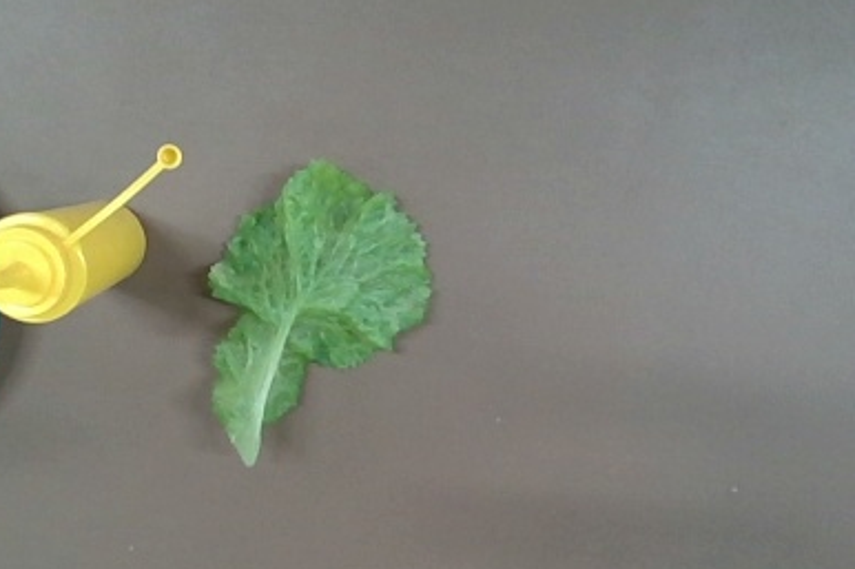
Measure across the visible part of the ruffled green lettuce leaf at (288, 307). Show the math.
Physical size ≈ 14.0 cm
Endpoints: (216, 368), (403, 211)
Apparent size = sqrt((403 - 216)^2 + (368 - 211)^2) = 244 px
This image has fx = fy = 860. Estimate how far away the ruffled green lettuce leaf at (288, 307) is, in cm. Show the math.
Distance from the camera = focal length * physical size / apparent size = 860 * 14.0 / 244 = 49.3 cm
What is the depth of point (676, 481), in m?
0.531
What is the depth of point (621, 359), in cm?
51.4
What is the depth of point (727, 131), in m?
0.483
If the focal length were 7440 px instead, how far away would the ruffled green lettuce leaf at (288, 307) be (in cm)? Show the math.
Distance from the camera = focal length * physical size / apparent size = 7440 * 14.0 / 244 = 426.9 cm
